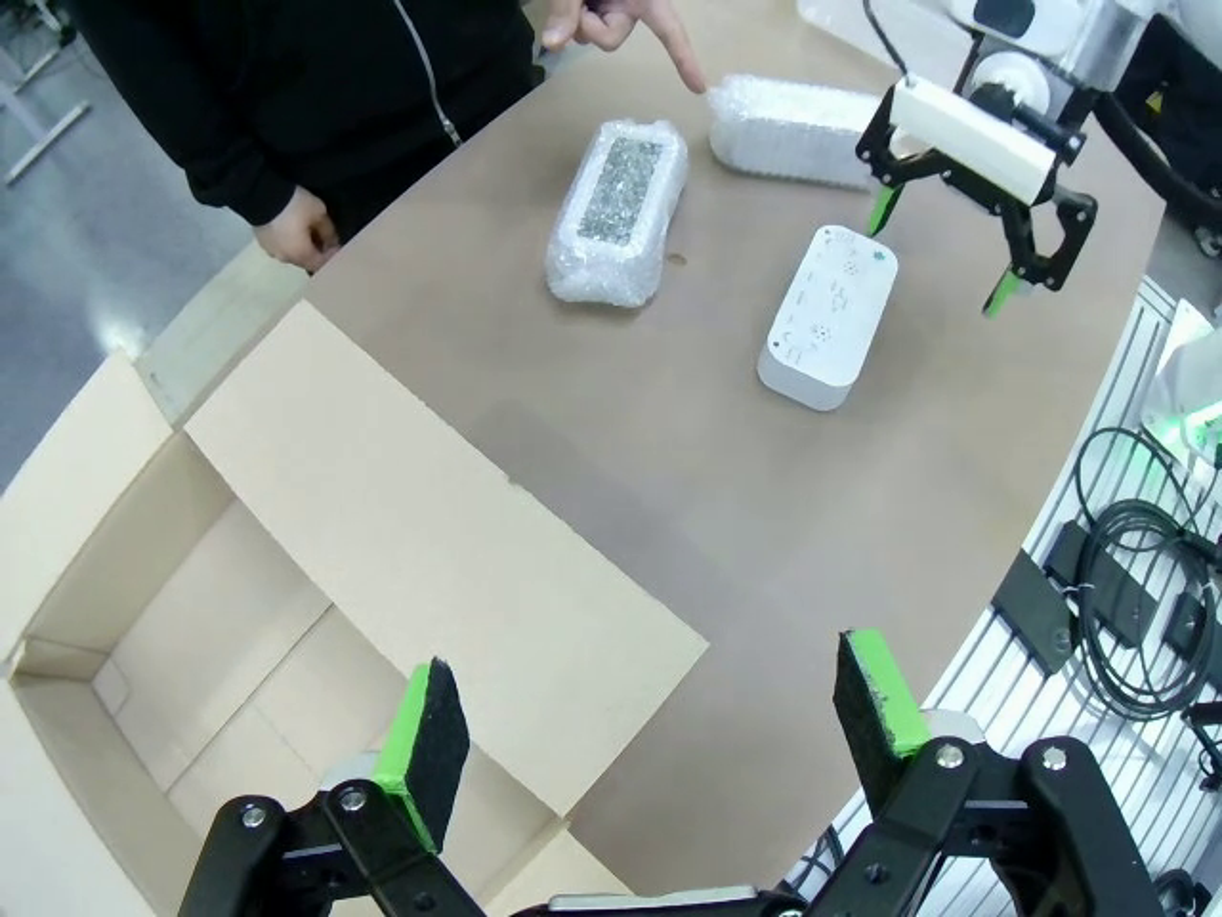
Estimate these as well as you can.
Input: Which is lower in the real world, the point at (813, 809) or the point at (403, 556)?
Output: point at (813, 809)
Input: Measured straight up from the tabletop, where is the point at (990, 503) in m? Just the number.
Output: 0.000
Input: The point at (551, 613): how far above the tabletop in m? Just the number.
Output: 0.108
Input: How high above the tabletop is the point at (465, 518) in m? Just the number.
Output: 0.108
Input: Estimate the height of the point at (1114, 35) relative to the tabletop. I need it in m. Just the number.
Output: 0.319
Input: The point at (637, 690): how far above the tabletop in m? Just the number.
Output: 0.108
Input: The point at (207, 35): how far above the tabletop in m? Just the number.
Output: 0.179
